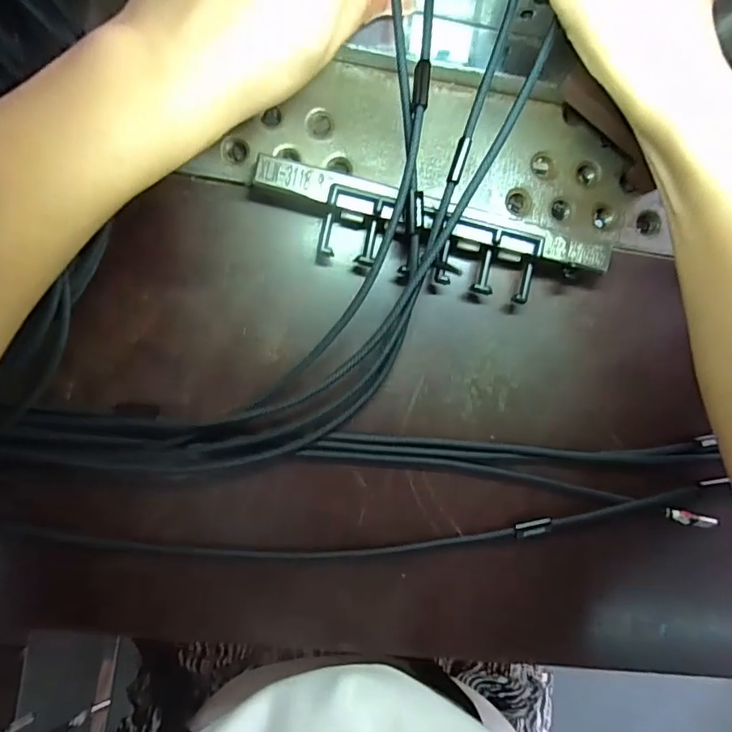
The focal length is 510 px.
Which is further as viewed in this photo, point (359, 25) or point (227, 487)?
point (227, 487)

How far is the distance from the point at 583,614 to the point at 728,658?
0.070 metres

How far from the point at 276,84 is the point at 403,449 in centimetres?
17.6

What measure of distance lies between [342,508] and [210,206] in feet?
0.546

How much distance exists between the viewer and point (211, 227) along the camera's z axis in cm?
25.4

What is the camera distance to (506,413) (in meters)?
0.272

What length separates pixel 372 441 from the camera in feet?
0.858

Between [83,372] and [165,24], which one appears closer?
[165,24]

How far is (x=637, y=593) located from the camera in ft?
0.963

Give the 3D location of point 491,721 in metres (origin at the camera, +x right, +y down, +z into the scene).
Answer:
(0.093, 0.263, 0.380)

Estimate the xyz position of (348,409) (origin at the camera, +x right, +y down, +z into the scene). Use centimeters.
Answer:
(-0.9, 2.2, 25.6)

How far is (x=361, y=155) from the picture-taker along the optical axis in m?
0.262

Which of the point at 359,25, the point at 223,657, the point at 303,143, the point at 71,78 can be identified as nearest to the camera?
the point at 71,78

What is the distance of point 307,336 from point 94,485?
129 mm

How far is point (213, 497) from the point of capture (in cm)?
26.1

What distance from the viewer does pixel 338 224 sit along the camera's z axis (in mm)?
262

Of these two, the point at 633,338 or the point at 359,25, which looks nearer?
the point at 359,25

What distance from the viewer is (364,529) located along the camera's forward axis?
267mm

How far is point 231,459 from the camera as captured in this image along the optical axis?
256mm

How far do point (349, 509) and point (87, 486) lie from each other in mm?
131

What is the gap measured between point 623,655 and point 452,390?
180 millimetres

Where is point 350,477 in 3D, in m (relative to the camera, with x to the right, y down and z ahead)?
(-0.008, 0.057, 0.264)

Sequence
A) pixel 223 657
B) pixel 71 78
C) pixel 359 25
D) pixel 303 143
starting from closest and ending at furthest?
pixel 71 78 < pixel 359 25 < pixel 303 143 < pixel 223 657
